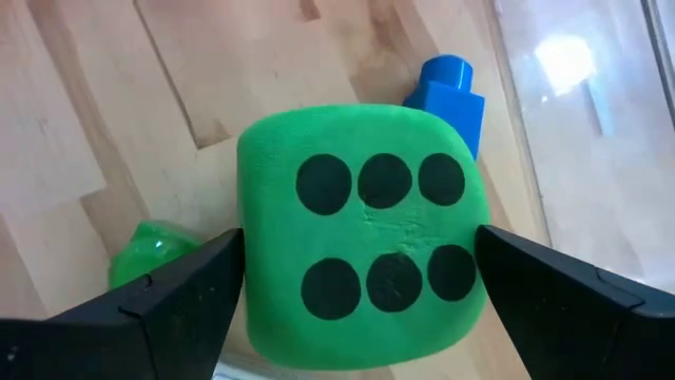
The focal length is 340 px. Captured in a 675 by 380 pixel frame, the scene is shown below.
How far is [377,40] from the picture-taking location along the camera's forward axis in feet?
0.63

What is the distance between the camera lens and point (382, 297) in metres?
0.10

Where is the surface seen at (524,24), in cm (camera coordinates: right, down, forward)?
(11.8, -10.3, 21.3)

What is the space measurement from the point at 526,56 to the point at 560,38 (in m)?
0.03

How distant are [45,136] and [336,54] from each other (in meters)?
0.14

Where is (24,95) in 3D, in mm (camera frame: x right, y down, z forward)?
(-142, -43, 155)

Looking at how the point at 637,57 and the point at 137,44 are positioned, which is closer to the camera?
the point at 137,44

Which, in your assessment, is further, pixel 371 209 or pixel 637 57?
pixel 637 57

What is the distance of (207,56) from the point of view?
0.17m

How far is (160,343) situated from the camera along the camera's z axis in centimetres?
6.3

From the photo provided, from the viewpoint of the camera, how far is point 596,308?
0.07 meters

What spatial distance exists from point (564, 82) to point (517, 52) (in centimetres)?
3.8

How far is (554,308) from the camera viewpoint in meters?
0.08

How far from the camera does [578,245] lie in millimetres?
210

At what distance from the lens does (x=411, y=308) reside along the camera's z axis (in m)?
0.10

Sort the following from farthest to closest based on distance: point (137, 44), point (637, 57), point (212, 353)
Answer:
point (637, 57) > point (137, 44) > point (212, 353)

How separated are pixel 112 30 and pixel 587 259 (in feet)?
0.96

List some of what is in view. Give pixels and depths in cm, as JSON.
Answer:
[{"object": "blue brick", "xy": [448, 90], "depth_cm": 16.2}, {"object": "small green brick", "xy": [148, 253], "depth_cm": 13.8}, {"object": "green die", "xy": [363, 263], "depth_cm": 9.6}]
